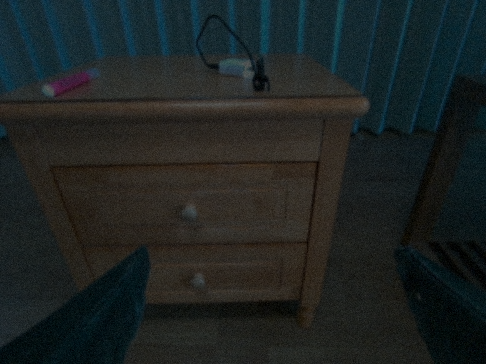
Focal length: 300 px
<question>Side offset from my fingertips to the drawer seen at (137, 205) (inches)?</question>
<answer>Left by 6.6 inches.</answer>
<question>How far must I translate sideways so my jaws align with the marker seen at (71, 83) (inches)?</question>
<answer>Left by 9.9 inches.</answer>
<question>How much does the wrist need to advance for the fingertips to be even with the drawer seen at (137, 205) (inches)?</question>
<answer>About 11.7 inches.</answer>
